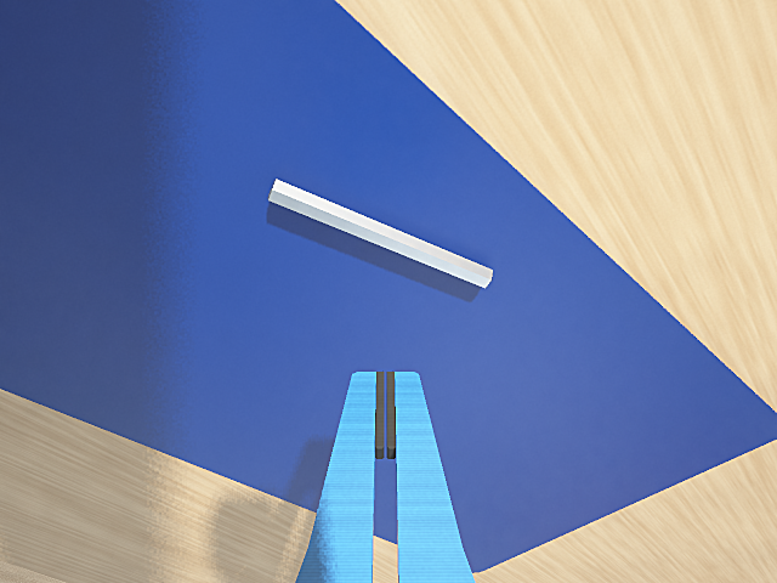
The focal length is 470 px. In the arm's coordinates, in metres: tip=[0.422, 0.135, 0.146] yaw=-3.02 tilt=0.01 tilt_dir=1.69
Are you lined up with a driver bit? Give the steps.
Driver bit: at (378, 233)
Where the gripper would land: (385, 251)
Offset right in the picture ≈ -0.003 m
Offset up in the picture ≈ 0.012 m
Picture right, in the arm's axes = (cos(yaw), sin(yaw)) = (cos(-3.02), sin(-3.02)) = (-0.993, -0.121)
Picture up, in the arm's axes = (-sin(yaw), cos(yaw)) = (0.121, -0.993)
Move = offset right × picture right + offset up × picture up = -0.003 × (-0.993, -0.121) + 0.012 × (0.121, -0.993) = (0.004, -0.012) m
Goal = tip + move = (0.422, 0.135) + (0.004, -0.012) = (0.426, 0.123) m
Length of the move = √(0.004² + (-0.012)²) = 0.013 m
Lined up (within 0.02 m)? 0.013 < 0.02, so yes
